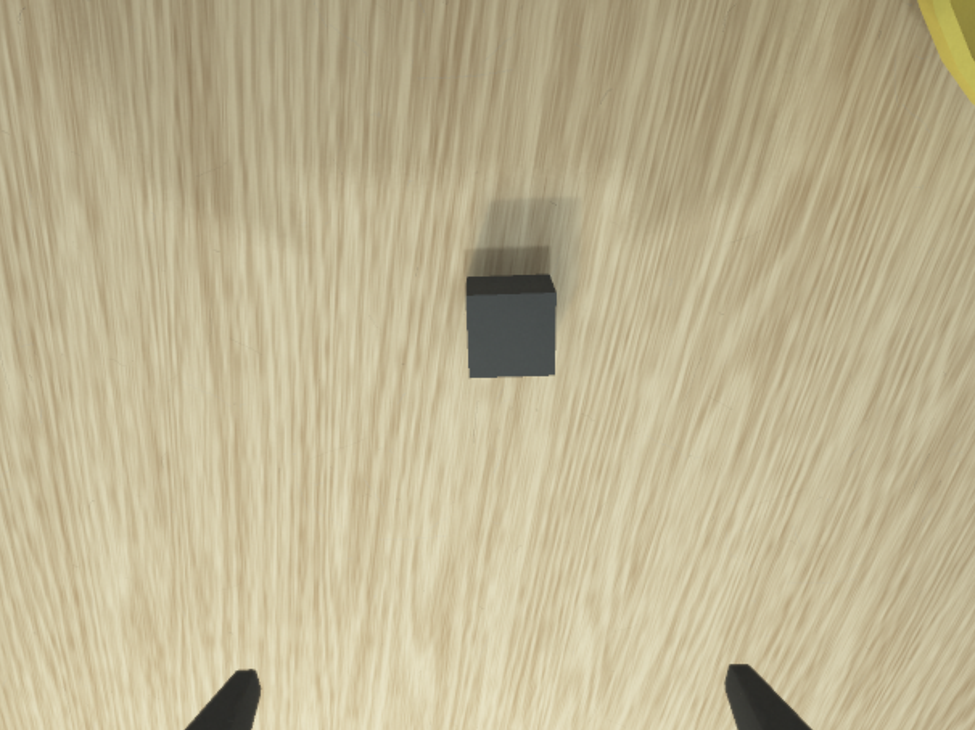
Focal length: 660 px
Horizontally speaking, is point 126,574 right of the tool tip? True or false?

False

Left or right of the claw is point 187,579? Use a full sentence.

Relative to the end effector, point 187,579 falls on the left.

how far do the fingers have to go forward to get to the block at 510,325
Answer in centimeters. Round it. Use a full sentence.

The forward offset of the block at 510,325 from the gripper's fingertips along the approach axis is 9 cm.

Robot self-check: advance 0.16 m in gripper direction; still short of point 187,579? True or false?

False

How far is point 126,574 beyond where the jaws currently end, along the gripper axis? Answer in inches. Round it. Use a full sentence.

For the fingertips to be even with point 126,574, the arm must advance 4 in.

